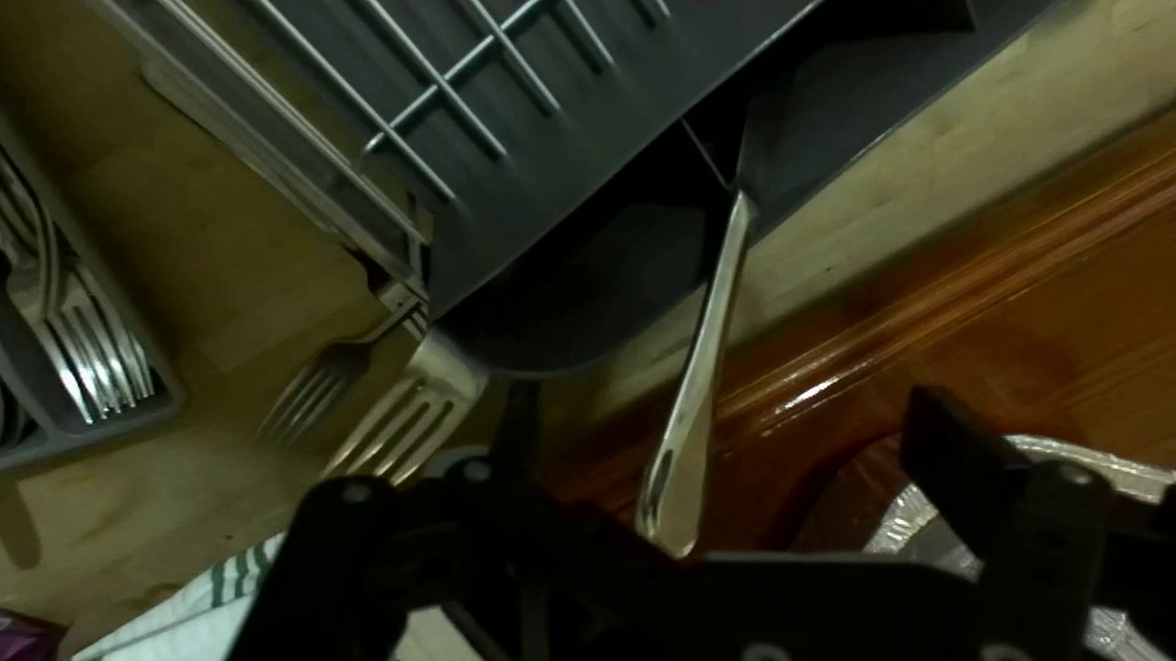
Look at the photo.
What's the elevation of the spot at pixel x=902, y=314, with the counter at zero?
Approx. 14.5 centimeters
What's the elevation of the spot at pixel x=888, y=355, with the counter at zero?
Approx. 15.0 centimeters
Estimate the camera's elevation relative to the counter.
Approx. 34.6 centimeters
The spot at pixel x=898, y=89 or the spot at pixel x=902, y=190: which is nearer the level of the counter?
The spot at pixel x=902, y=190
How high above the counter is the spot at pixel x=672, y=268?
Approx. 14.1 centimeters
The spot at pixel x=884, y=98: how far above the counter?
Approx. 14.1 centimeters
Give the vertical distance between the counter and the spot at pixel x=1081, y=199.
Approx. 13.8 centimeters
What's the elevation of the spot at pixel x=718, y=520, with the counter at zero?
Approx. 15.4 centimeters
